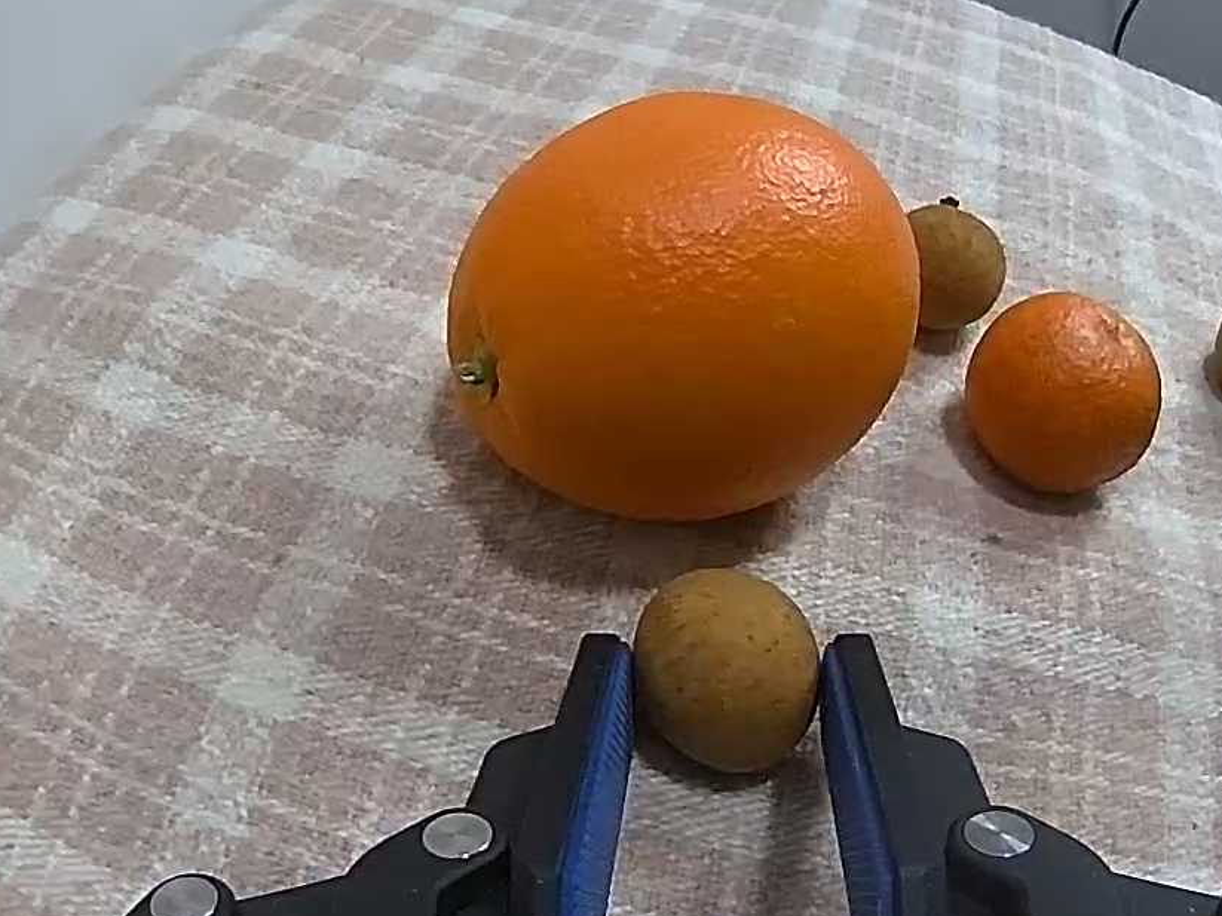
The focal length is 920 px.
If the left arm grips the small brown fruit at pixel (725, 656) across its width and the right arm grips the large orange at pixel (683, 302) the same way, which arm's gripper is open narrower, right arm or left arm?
left arm

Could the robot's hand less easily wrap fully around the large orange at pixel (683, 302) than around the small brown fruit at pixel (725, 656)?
yes

